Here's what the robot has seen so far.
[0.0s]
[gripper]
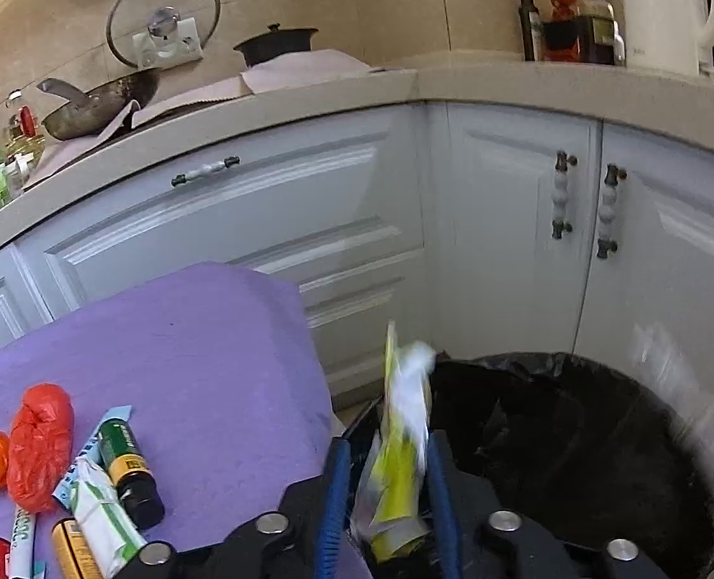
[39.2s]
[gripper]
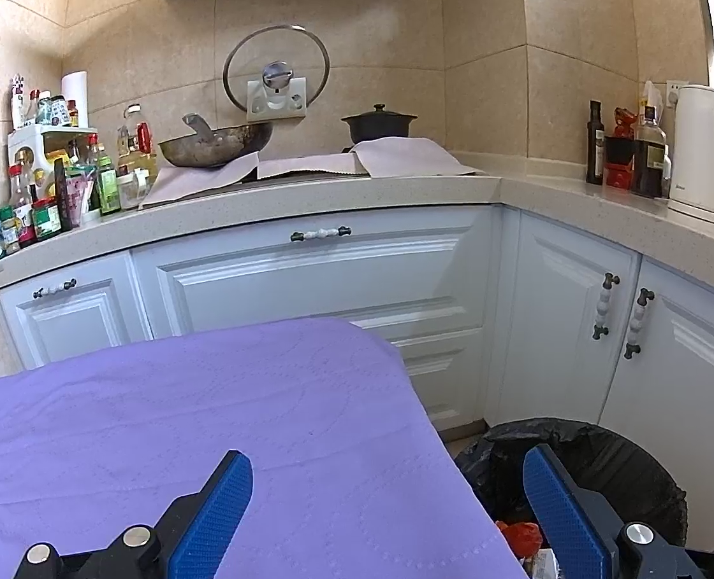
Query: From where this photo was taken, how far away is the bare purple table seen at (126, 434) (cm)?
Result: 33.5
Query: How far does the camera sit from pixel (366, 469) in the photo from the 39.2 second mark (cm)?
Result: 28.3
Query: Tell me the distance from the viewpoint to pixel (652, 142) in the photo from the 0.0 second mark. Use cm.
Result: 30.1
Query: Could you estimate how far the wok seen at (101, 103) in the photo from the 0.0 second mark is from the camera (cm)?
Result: 62.5
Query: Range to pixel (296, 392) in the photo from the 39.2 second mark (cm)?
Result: 39.0
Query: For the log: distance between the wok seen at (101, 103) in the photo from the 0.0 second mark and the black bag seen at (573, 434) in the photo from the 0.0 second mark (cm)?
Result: 96.2
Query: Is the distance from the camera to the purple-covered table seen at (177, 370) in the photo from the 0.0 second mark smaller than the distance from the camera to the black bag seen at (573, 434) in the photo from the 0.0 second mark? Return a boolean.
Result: true
